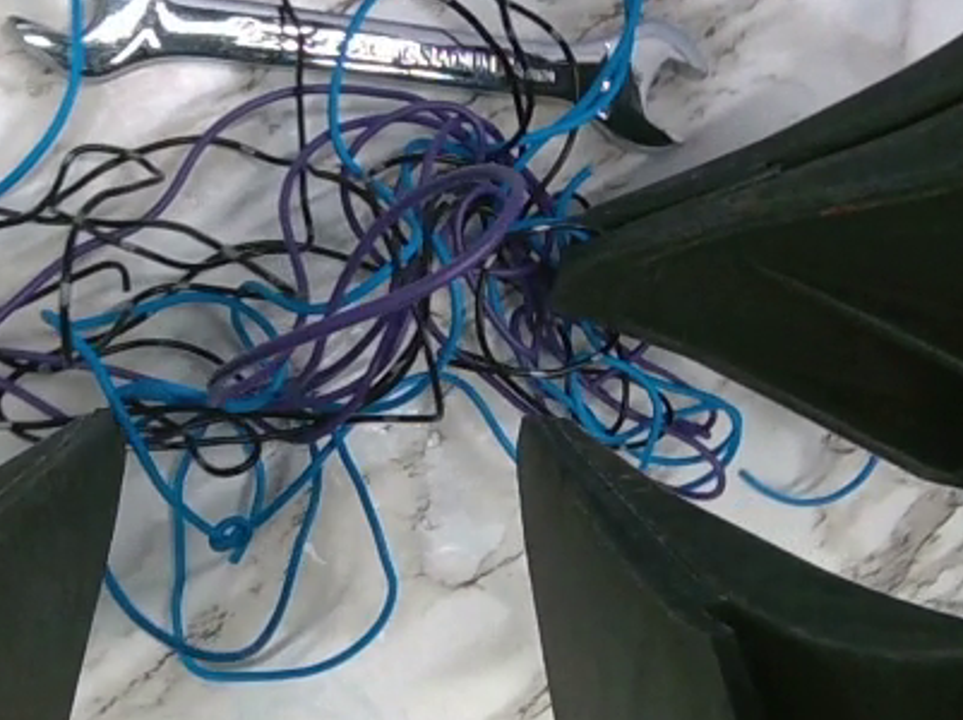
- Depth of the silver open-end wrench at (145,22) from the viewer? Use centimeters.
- 17.5 centimetres.
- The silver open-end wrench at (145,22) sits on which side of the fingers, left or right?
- Left.
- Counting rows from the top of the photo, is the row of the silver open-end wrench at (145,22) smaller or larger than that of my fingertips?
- Smaller.
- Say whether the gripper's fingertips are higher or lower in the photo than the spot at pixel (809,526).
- Higher.
